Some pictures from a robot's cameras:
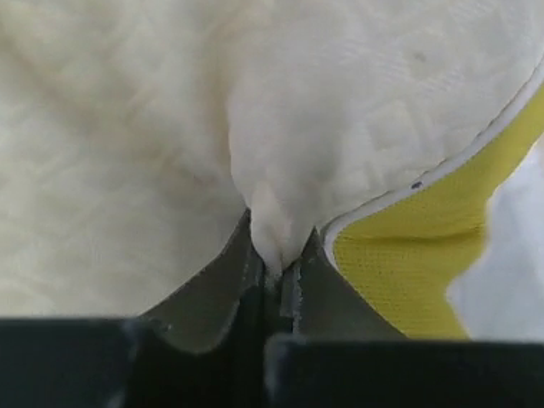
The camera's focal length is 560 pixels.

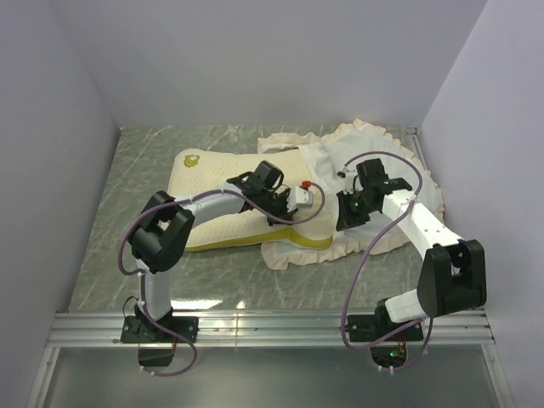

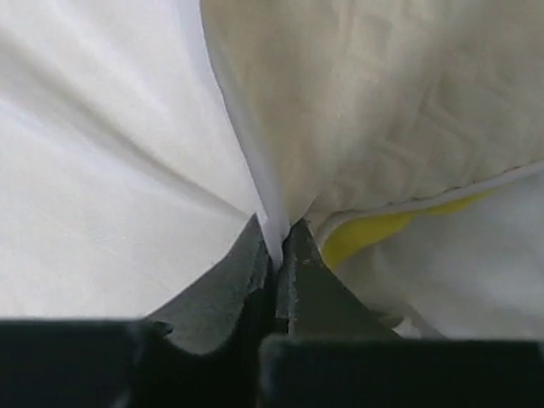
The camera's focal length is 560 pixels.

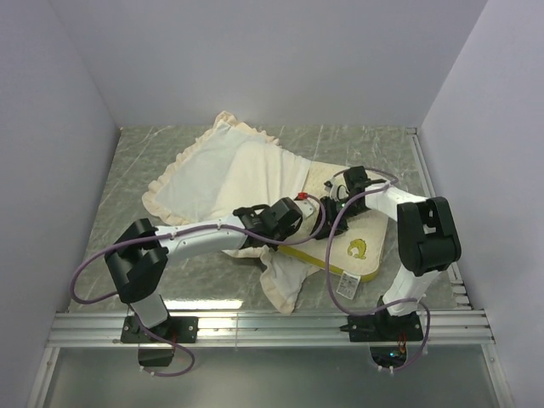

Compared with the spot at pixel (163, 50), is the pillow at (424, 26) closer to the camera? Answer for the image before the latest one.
Yes.
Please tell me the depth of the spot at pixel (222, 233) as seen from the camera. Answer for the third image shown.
Measured from the camera, the spot at pixel (222, 233) is 0.184m away.
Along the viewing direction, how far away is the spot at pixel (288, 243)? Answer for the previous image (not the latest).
The distance between the lens and the spot at pixel (288, 243) is 0.119m.
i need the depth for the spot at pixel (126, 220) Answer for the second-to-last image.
From the lens, the spot at pixel (126, 220) is about 0.190m away.
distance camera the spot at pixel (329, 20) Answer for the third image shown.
The spot at pixel (329, 20) sits 0.148m from the camera.
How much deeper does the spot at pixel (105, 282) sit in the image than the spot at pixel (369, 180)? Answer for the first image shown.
With the spot at pixel (369, 180) set to zero depth, the spot at pixel (105, 282) sits at 0.052m.
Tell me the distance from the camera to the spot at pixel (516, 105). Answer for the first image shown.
Looking through the camera, the spot at pixel (516, 105) is about 0.134m away.
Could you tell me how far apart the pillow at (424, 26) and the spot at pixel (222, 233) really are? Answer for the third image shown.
Straight-line distance, the pillow at (424, 26) to the spot at pixel (222, 233): 0.089m.
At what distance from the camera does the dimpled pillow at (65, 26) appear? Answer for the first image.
The dimpled pillow at (65, 26) appears at a camera distance of 0.183m.
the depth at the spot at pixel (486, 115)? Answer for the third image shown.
The spot at pixel (486, 115) is at a depth of 0.151m.
